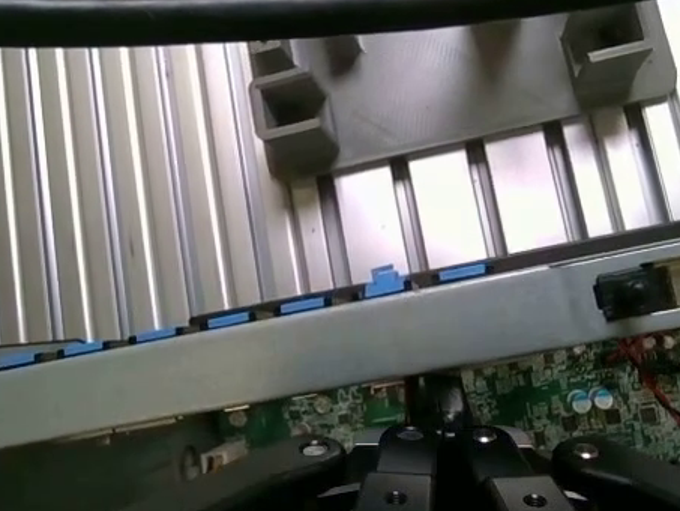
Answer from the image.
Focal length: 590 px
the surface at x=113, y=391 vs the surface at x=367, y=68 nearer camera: the surface at x=113, y=391
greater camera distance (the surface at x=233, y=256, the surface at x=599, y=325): the surface at x=233, y=256
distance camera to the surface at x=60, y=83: 34.8 centimeters
